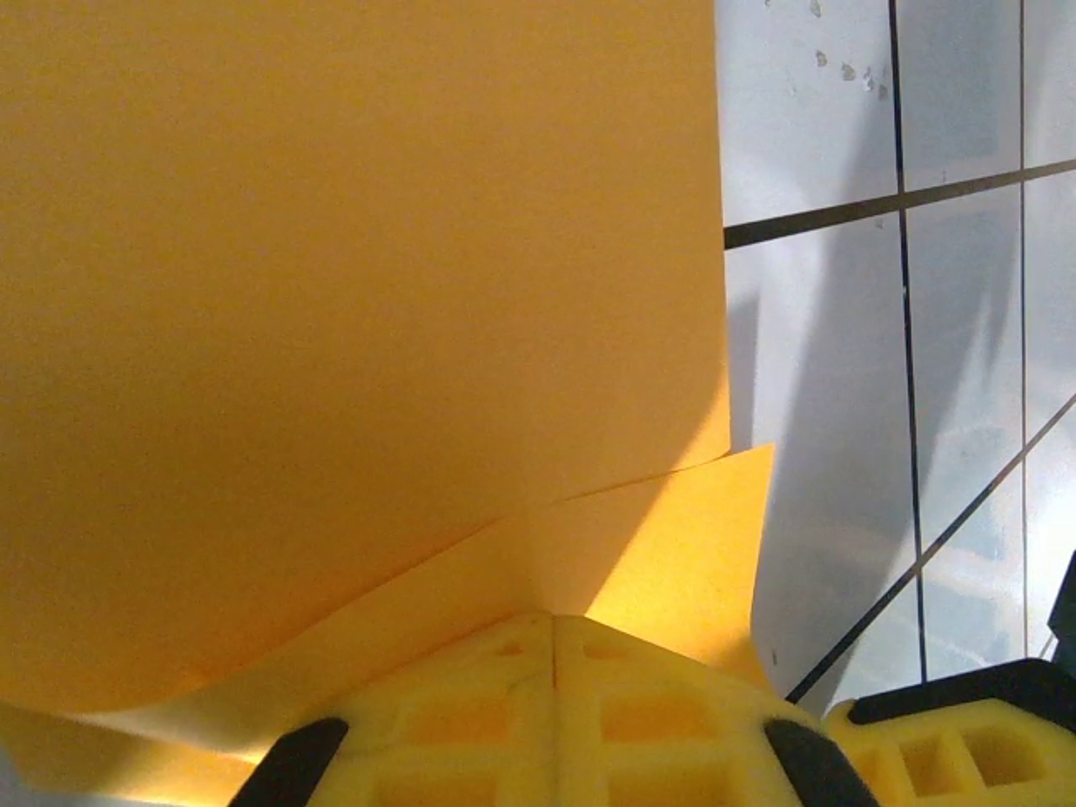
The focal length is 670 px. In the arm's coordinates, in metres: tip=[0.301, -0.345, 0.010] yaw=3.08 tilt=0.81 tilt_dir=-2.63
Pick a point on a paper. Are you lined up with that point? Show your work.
Paper: at (337, 305)
Going straight down, the gripper lands at: (542, 648)
Offset right in the image ≈ -0.030 m
Offset up in the image ≈ 0.046 m
Image right, in the arm's axes = (cos(yaw), sin(yaw)) = (cos(3.08), sin(3.08)) = (-0.998, 0.062)
Image up, in the arm's axes = (-sin(yaw), cos(yaw)) = (-0.062, -0.998)
Move = offset right × image right + offset up × image up = -0.030 × (-0.998, 0.062) + 0.046 × (-0.062, -0.998) = (0.027, -0.048) m
Target = tip + move = (0.301, -0.345) + (0.027, -0.048) = (0.328, -0.393) m
Distance to move = √(0.027² + (-0.048)²) = 0.055 m
Lined up (within 0.02 m)? 0.055 ≥ 0.02, so no
